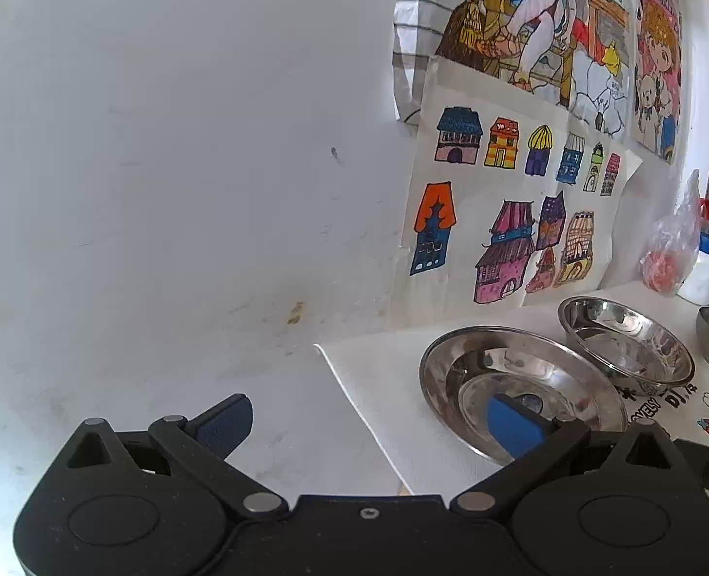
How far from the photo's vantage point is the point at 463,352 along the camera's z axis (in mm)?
265

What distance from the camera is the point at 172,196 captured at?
8.16 inches

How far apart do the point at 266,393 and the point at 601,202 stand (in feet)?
1.550

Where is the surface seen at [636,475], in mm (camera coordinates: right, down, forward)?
(60, 39, 52)

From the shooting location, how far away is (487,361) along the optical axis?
0.267m

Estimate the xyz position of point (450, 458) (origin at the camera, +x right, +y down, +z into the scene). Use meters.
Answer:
(0.058, 0.102, 0.198)

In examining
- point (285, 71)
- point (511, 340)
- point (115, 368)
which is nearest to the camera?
point (285, 71)

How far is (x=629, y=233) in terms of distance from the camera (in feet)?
1.543

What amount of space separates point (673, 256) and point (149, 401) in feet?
2.479

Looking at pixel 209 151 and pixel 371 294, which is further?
pixel 371 294

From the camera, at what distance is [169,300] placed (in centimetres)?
23.3

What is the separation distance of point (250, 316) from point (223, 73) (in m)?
0.172

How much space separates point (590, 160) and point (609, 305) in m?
0.177

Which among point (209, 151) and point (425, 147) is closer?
point (209, 151)

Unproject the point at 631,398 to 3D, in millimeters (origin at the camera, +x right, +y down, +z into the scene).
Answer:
(246, 95, 244)

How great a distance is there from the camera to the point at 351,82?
0.223 meters

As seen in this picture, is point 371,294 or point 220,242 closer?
point 220,242

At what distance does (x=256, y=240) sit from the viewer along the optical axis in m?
0.244

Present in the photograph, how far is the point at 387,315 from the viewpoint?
318mm

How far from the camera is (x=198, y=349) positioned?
0.257 meters

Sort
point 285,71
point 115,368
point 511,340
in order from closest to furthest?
point 285,71, point 115,368, point 511,340

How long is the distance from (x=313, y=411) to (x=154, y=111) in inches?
11.20

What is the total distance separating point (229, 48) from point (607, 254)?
529 millimetres
